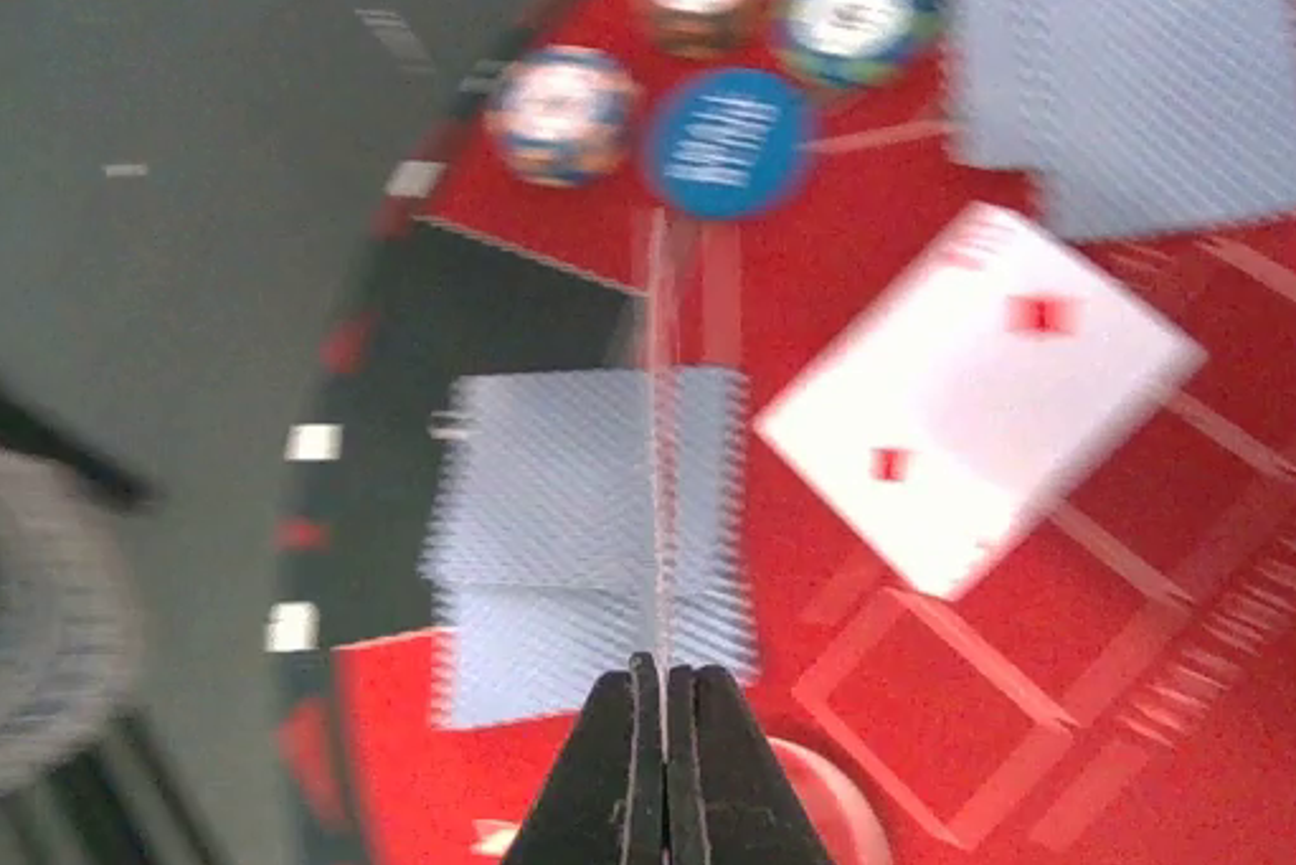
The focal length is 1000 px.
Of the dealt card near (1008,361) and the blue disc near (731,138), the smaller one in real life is the blue disc.
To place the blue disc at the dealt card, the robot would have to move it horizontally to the right in the image.
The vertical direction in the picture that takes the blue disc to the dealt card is down.
